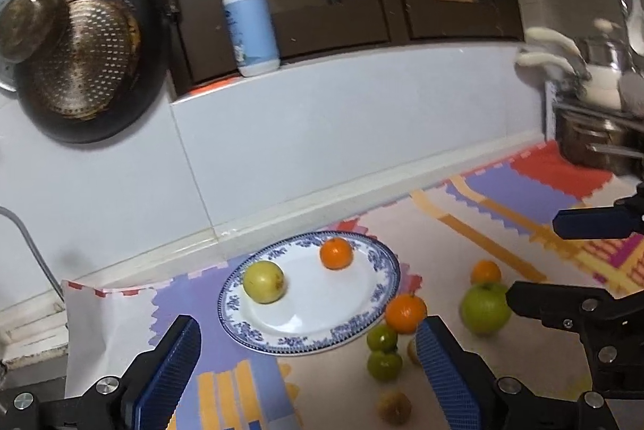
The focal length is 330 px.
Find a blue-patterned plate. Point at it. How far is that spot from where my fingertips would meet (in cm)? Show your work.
Where the fingertips would meet: at (307, 318), depth ≈ 13.1 cm
Blue-patterned plate: at (325, 307), depth ≈ 35.1 cm
Ahead = object depth − fingertip depth = 35.1 − 13.1 = 22.0 cm
Right of the fingertips ≈ 1.9 cm
Down from the fingertips ≈ 4.6 cm
Distance = √(ahead² + right² + down²) = √(22.0² + 1.9² + 4.6²) = 22.6 cm
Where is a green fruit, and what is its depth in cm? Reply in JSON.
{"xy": [484, 312], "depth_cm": 24.7}
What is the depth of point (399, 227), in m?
0.463
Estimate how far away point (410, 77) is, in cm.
45.0
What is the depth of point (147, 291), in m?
0.435
